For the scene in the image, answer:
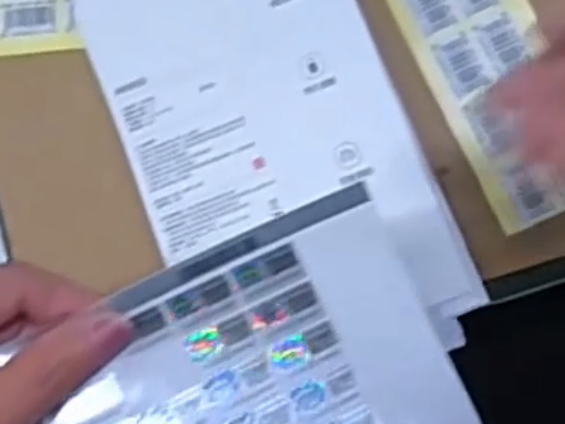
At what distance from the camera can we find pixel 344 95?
366 millimetres

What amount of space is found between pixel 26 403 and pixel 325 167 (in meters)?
0.156

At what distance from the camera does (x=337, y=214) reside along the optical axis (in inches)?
11.69

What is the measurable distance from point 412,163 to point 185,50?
11.3 cm

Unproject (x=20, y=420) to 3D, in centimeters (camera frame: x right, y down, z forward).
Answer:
(-8.5, 6.7, 28.1)

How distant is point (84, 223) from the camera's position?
1.809ft

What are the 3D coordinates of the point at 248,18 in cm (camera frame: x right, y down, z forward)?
(-1.5, -8.6, 37.1)

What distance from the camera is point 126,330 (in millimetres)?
300

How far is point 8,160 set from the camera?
51.5cm

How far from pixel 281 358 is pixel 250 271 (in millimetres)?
33

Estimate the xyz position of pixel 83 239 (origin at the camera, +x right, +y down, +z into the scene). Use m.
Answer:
(-0.130, 0.017, 0.553)

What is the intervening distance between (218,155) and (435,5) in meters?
0.129

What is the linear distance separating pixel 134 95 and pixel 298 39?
0.079 metres

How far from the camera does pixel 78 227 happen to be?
0.551 meters

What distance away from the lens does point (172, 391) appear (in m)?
0.305

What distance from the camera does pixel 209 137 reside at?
37.5 cm

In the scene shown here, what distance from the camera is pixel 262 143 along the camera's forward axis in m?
0.371
